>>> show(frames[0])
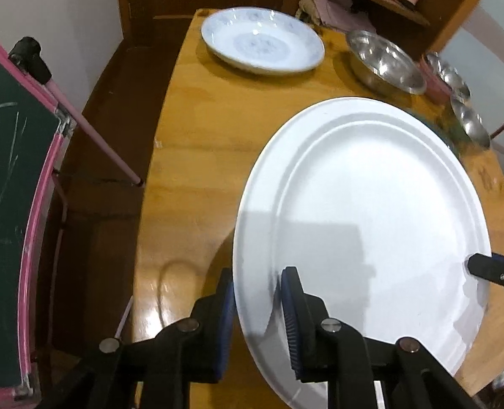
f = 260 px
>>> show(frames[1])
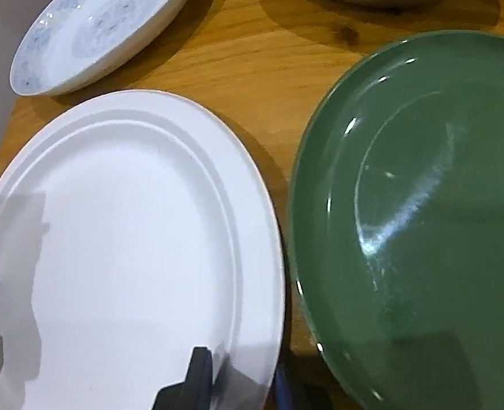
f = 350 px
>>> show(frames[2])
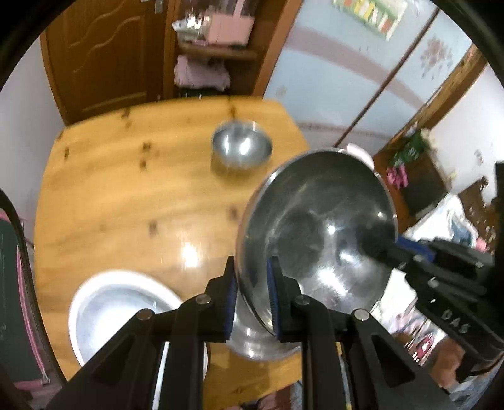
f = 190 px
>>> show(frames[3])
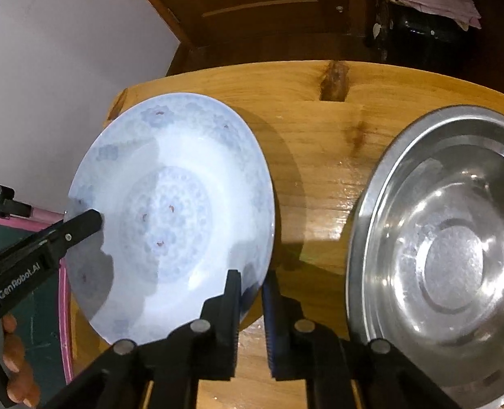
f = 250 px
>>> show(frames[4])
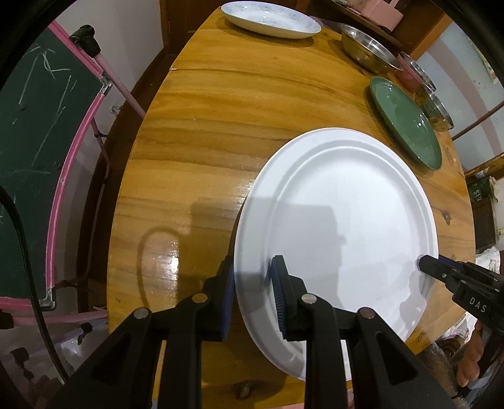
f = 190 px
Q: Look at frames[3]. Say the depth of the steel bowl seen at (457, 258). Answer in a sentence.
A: The steel bowl seen at (457, 258) sits about 10.2cm away.
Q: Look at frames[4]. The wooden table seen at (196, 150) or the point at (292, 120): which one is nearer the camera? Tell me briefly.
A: Should be the wooden table seen at (196, 150).
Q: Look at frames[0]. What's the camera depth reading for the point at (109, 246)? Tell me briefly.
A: Somewhere near 81.5cm.
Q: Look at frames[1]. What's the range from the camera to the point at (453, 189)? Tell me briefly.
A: Estimated at 11.9cm.
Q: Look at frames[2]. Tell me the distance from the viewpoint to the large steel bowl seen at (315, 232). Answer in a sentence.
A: The camera is 15.2cm from the large steel bowl seen at (315, 232).
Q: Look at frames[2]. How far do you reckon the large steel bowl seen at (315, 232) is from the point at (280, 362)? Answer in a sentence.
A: That's roughly 23.8cm.
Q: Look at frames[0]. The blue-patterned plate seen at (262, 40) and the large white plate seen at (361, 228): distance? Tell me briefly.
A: Close to 33.1cm.
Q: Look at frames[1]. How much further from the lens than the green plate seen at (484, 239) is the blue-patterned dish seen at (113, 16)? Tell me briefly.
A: By about 13.0cm.
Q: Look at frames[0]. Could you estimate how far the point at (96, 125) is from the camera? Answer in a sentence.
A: Its depth is about 98.5cm.
